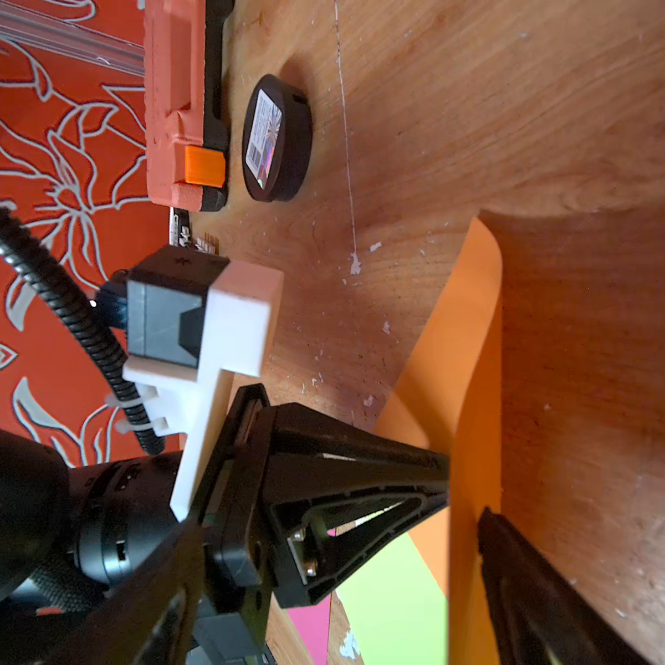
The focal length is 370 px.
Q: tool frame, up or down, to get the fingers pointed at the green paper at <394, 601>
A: down
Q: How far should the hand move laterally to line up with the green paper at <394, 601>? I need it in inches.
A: 1.1 inches right
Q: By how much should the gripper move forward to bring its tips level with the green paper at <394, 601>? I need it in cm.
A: 6.0 centimetres
